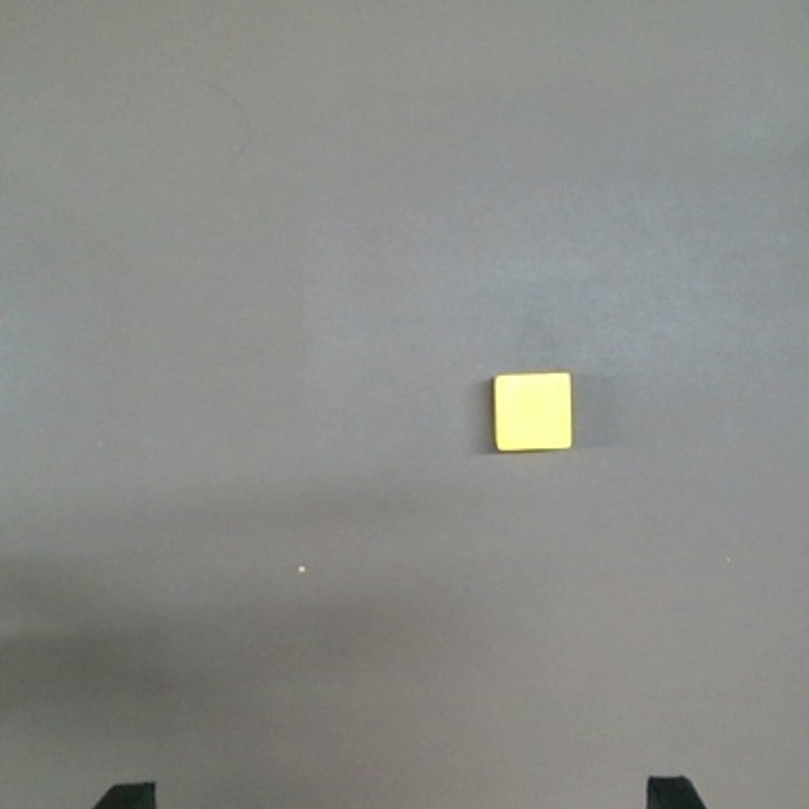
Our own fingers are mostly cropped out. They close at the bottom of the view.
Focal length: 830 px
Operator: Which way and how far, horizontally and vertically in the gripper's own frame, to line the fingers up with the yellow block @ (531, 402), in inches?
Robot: Go 2.5in right and 2.9in up.
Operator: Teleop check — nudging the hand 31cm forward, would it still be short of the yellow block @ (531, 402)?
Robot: yes
